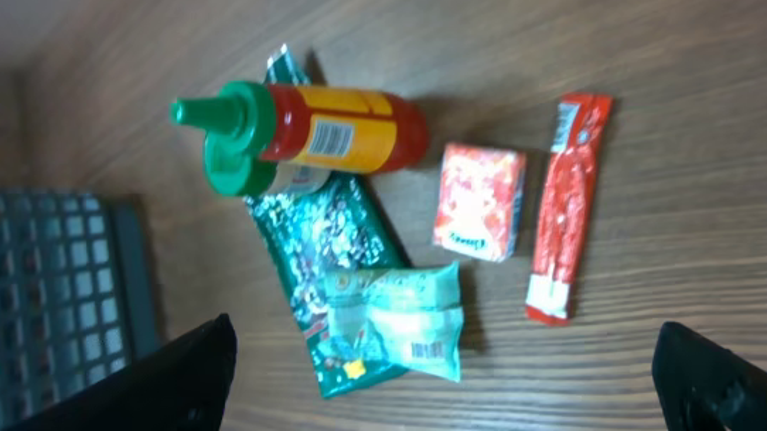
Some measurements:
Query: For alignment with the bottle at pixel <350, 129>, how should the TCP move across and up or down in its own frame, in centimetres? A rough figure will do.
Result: 6 centimetres to the left, 2 centimetres down.
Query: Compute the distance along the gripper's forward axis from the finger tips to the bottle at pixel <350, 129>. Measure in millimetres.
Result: Around 196 millimetres.
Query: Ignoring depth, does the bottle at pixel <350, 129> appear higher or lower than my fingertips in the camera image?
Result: Higher.
